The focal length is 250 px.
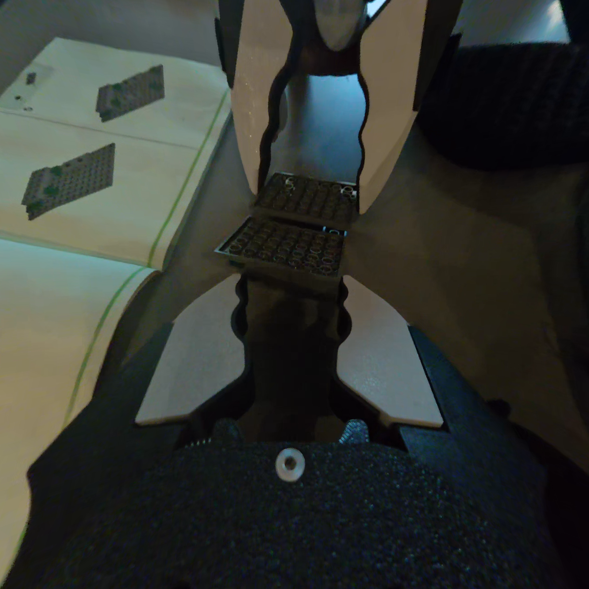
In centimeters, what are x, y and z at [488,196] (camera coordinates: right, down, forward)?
(14.8, -7.5, 18.8)

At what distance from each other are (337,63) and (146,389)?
0.700ft

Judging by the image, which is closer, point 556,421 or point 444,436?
point 444,436

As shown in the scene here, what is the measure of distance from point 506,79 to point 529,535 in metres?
0.304

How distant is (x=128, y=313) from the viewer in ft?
0.480

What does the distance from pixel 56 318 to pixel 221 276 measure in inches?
3.31

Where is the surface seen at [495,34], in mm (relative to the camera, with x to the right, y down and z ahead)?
(212, -273, 260)

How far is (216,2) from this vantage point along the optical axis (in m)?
0.257

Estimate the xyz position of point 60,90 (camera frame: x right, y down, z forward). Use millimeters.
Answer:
(-191, -167, 202)

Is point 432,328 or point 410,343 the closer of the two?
point 410,343

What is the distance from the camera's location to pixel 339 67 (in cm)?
16.6

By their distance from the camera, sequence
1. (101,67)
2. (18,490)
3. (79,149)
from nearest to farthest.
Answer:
(18,490) < (79,149) < (101,67)

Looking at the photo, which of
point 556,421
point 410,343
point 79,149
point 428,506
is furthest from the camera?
point 79,149

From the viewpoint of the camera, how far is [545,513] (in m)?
0.108

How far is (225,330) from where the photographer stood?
0.088m

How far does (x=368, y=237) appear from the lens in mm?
171

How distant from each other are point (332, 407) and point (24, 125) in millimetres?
293

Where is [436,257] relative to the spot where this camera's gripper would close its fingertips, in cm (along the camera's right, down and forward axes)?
(9.8, -1.6, 2.4)

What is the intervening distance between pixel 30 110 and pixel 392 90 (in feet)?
0.877

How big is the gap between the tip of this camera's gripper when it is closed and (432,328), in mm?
91

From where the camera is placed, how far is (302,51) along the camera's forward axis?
156mm

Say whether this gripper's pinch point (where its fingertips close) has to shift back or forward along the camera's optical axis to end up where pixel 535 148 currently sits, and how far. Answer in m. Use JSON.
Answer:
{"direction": "forward", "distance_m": 0.042}

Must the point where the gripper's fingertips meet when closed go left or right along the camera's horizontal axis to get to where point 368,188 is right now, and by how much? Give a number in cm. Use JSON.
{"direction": "right", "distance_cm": 4.4}

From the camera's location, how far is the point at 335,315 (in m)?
0.152

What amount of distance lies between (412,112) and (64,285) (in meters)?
0.201

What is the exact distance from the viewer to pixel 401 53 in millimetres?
111
